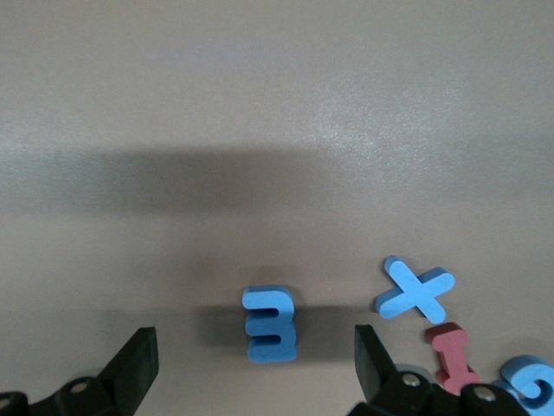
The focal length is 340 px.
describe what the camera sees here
A black two-fingered gripper is over a plain greyish surface with several blue pieces shaped like letters or symbols and a reddish-pink one shaped like an I.
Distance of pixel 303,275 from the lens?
approximately 161 millimeters
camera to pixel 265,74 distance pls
approximately 147 millimeters
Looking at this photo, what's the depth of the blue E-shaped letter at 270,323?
approximately 157 millimeters
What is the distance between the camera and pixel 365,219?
approximately 156 millimeters
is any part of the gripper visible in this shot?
Yes, its two black fingers show at the bottom edge.
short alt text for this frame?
Gripper above toy letters
